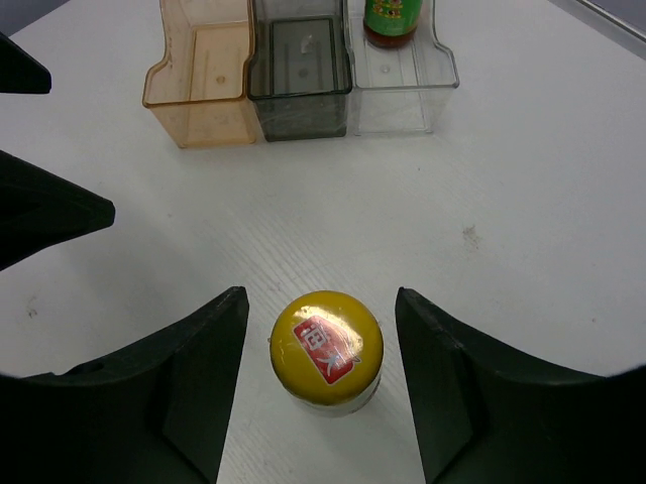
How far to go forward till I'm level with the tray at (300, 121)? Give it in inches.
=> about 8.1 in
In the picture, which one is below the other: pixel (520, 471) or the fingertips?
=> pixel (520, 471)
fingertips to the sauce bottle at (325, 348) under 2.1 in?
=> yes
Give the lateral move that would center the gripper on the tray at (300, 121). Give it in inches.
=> 0.7 in to the left
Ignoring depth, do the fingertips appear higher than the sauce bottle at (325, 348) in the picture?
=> yes
